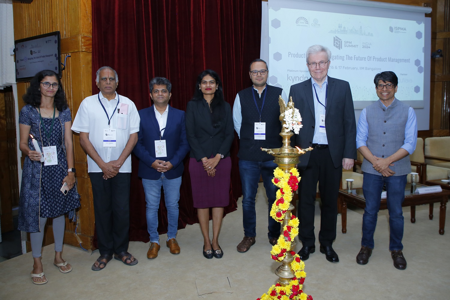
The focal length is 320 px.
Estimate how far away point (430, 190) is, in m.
3.45
